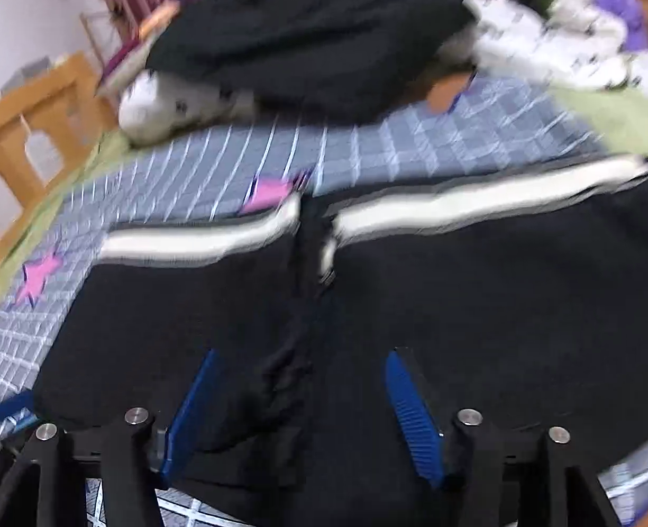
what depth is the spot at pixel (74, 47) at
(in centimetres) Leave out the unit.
125
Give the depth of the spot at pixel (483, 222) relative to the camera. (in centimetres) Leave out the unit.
24
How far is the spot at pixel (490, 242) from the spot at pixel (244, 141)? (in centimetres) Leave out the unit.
41
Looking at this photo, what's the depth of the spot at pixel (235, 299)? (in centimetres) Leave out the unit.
24
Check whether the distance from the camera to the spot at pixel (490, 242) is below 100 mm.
No.
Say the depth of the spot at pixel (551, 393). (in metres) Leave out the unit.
0.14
